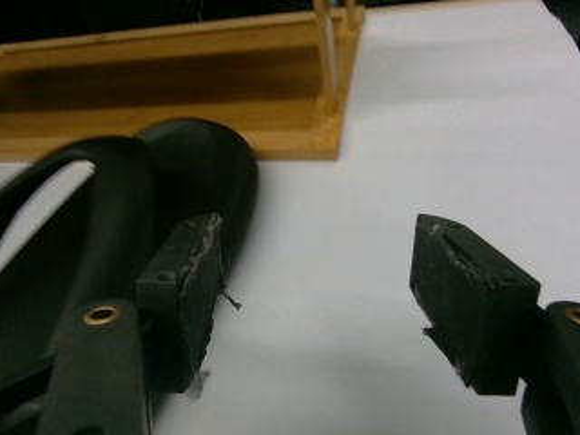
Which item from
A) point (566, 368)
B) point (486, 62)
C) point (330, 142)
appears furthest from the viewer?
point (486, 62)

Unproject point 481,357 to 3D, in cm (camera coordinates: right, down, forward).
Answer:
(3.4, 2.5, 7.1)

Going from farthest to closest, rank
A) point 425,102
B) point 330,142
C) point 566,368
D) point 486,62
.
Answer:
1. point 486,62
2. point 425,102
3. point 330,142
4. point 566,368

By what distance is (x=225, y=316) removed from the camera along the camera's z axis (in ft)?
0.597

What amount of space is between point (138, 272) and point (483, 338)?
12.1cm

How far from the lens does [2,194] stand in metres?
0.186

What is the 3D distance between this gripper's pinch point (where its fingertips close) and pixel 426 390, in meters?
0.080

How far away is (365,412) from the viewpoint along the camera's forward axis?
0.146 m

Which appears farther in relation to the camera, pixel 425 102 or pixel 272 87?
pixel 272 87

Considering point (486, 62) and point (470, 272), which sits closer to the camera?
point (470, 272)

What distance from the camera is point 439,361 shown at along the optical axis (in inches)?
6.07

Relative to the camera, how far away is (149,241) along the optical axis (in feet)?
0.525

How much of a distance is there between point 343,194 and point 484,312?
15.9cm

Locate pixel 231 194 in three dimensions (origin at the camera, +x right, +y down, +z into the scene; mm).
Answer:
(-31, -12, 204)

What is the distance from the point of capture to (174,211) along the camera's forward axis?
205 millimetres

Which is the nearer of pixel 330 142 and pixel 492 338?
pixel 492 338

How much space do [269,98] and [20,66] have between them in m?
0.339

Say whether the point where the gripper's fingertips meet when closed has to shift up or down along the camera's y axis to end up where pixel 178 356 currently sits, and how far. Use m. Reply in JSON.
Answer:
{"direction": "down", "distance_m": 0.018}

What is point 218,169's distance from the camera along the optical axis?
0.221 meters

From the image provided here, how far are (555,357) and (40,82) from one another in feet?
1.577

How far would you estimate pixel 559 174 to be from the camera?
0.687 feet

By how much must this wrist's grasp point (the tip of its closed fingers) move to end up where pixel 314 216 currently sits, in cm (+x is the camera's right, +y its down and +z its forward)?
(0.7, -0.9, 10.4)

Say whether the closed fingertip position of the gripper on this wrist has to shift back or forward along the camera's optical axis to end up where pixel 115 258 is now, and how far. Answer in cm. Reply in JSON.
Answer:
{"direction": "forward", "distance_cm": 3.1}

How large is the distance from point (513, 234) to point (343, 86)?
159mm

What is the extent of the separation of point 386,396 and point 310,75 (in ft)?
0.799

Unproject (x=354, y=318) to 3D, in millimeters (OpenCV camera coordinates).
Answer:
(28, 44, 172)

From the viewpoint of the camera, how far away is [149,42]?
0.424 meters
